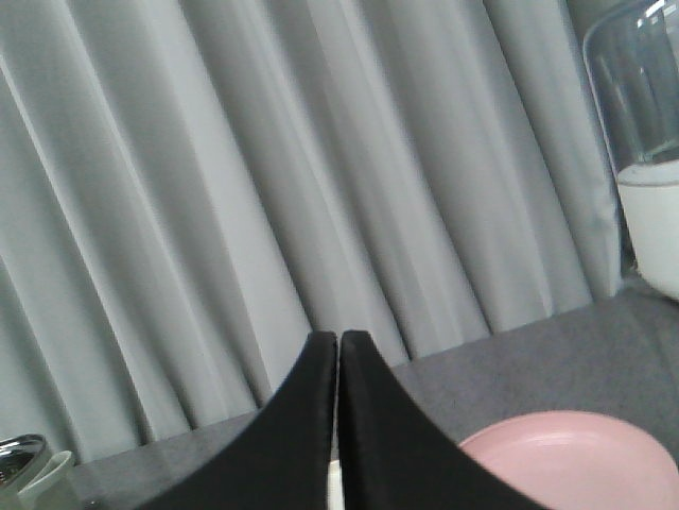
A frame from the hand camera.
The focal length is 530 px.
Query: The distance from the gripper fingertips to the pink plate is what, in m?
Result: 0.426 m.
